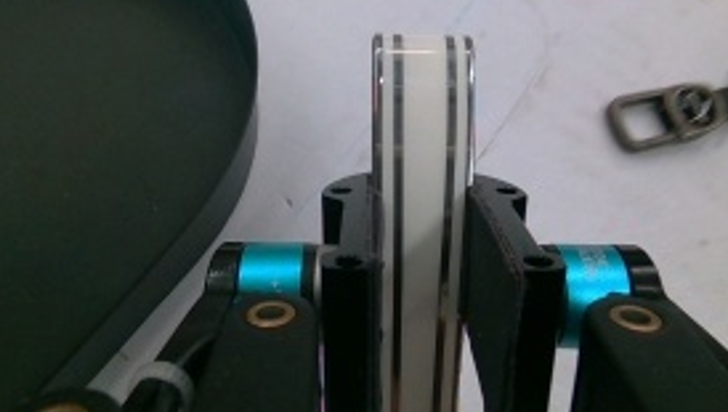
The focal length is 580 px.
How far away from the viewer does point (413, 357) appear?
91 mm

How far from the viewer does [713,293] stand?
0.20m

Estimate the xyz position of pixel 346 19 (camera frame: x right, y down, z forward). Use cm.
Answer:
(-0.6, -6.9, 21.3)

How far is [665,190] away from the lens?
20.7cm

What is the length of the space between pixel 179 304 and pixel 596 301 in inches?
5.06

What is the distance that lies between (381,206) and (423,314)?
0.73 inches

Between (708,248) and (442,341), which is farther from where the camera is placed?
(708,248)

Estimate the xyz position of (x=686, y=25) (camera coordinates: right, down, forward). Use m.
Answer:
(0.134, -0.075, 0.236)

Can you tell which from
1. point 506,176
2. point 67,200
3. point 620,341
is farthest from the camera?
point 506,176

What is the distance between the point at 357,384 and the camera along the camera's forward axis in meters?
0.08

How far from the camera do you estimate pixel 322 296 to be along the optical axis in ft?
0.26

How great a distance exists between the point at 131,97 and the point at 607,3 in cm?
18.7

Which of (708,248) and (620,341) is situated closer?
(620,341)

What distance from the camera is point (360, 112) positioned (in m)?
0.20

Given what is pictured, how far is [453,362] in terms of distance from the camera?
0.09 m

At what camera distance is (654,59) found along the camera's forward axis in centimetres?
22.8

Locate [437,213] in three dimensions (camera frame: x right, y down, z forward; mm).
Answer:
(12, 1, 93)

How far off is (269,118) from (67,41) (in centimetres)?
7.2

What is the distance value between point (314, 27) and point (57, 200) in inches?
4.11

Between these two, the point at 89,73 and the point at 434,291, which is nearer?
the point at 434,291

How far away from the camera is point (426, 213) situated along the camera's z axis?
9.3cm

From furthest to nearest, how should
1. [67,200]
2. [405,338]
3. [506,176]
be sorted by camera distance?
[506,176]
[67,200]
[405,338]
